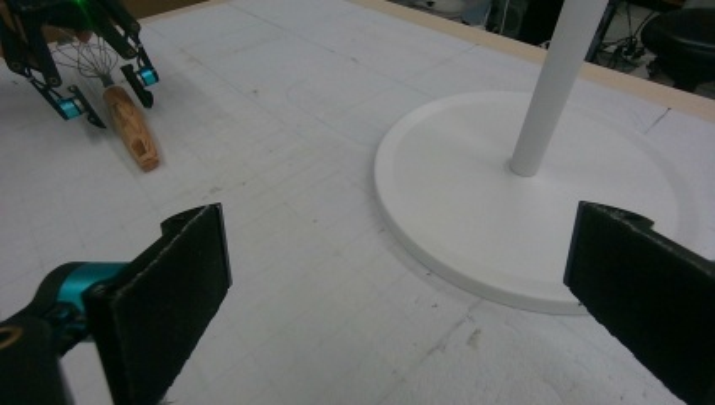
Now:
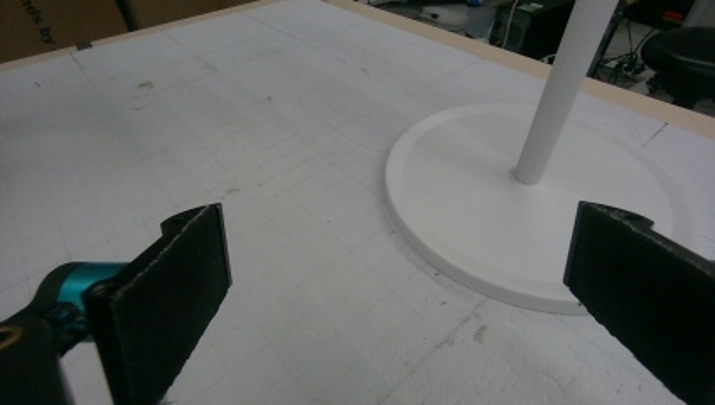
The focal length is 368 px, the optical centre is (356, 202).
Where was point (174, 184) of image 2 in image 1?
[154, 184]
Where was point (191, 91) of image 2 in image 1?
[174, 86]
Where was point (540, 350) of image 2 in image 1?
[538, 354]
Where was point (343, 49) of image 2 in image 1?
[332, 39]
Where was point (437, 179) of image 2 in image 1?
[429, 173]
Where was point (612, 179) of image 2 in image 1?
[613, 169]
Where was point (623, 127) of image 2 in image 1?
[623, 113]
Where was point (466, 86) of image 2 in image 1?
[459, 74]
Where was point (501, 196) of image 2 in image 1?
[496, 190]
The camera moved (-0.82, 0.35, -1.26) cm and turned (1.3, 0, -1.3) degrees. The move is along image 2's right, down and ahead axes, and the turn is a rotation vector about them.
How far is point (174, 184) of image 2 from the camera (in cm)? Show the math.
In image 1: (154, 184)
Lens distortion: small
With the camera's turn undone = (154, 184) rotated by (-1.3, 0, 1.3) degrees = (155, 188)
Shift in x = 155 - 174 = -19 px
Pixels from centre = 155 - 356 = -201 px
Depth = (focal length * move right - pixels from centre * move ahead) / shift = (368 * (-0.82) - (-201) * (-1.26)) / (-19) = (-301.76 - 253.26) / (-19) = -555.02 / (-19) = 29.2 cm
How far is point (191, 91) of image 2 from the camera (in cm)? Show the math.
In image 1: (174, 86)
Lens distortion: small
With the camera's turn undone = (174, 86) rotated by (-1.3, 0, 1.3) degrees = (178, 91)
Shift in x = 178 - 191 = -13 px
Pixels from centre = 178 - 356 = -178 px
Depth = (focal length * move right - pixels from centre * move ahead) / shift = (368 * (-0.82) - (-178) * (-1.26)) / (-13) = (-301.76 - 224.28) / (-13) = -526.04 / (-13) = 40.5 cm
